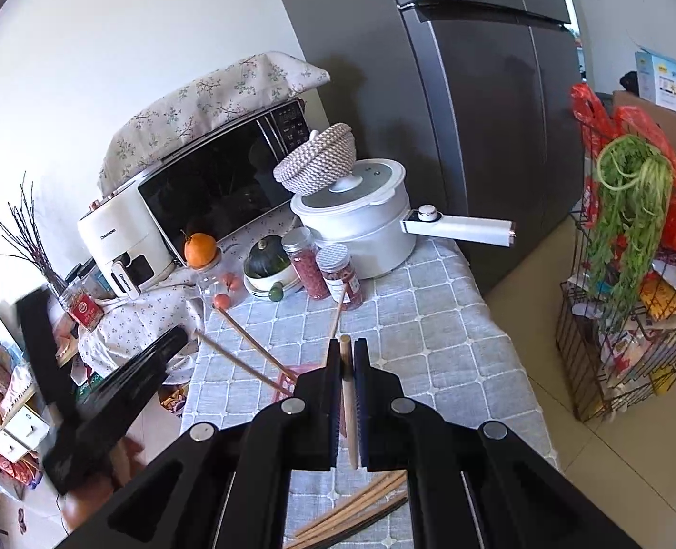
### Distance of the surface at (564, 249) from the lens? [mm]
~842 millimeters

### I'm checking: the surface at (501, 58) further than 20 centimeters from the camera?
yes

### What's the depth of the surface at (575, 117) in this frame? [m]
~0.682 meters

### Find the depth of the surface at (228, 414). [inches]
~17.9 inches

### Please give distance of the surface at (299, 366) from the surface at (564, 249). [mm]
~1000 millimeters

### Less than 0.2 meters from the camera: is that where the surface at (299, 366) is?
no

